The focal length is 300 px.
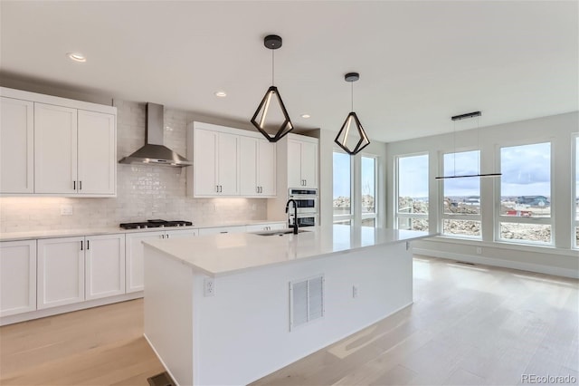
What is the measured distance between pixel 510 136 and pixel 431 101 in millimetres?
2457

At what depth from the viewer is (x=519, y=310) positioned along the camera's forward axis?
351 cm

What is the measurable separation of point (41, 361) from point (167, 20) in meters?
2.95

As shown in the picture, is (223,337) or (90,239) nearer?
(223,337)

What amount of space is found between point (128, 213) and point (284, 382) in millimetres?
3331

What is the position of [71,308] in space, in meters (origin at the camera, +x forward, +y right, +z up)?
(3.56, -2.60, -1.38)

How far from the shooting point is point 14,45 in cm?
266

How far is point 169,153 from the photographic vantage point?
169 inches

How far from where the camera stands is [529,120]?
537 cm

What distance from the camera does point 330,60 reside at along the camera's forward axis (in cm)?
298

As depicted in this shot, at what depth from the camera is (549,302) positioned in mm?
3770

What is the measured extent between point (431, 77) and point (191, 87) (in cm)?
287

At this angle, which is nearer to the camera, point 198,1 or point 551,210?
point 198,1

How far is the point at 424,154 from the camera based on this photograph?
274 inches

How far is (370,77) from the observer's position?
3402 mm

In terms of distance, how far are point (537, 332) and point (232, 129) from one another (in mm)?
4716

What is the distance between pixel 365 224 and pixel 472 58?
15.8 feet

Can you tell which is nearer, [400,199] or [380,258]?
[380,258]

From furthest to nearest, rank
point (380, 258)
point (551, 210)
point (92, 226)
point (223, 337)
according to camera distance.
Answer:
1. point (551, 210)
2. point (92, 226)
3. point (380, 258)
4. point (223, 337)

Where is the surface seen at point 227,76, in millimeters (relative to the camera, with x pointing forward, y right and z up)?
(3385, -704, 1322)

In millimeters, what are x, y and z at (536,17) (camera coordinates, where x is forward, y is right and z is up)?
(2275, 1891, 1338)

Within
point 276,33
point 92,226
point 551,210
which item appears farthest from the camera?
point 551,210

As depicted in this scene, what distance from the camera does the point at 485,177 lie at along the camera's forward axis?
595cm
